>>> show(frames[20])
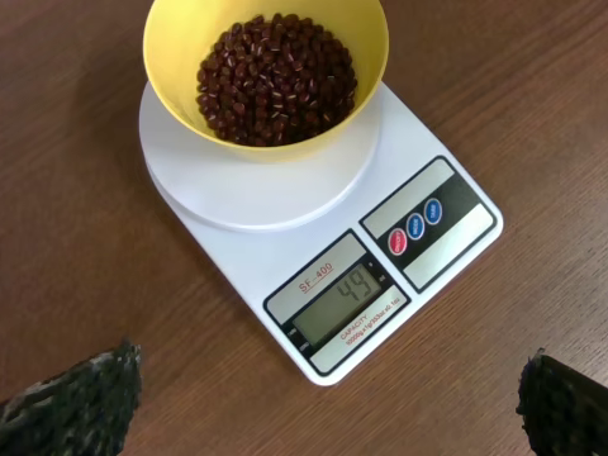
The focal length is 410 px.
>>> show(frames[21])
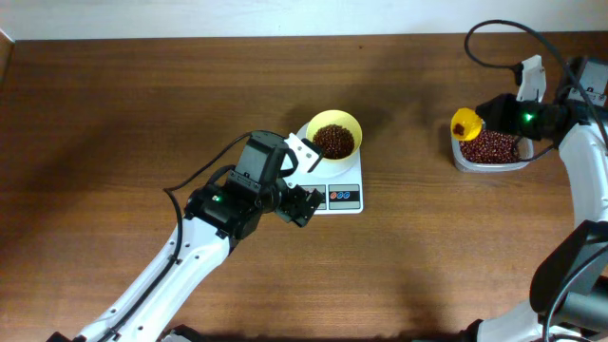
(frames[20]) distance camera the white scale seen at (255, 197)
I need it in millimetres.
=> 236 millimeters
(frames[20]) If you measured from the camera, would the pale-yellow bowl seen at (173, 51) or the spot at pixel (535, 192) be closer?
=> The pale-yellow bowl seen at (173, 51)
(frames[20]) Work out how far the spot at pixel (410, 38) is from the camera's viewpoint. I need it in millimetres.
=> 292 millimeters
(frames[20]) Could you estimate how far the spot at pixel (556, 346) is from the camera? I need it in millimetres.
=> 239 millimeters
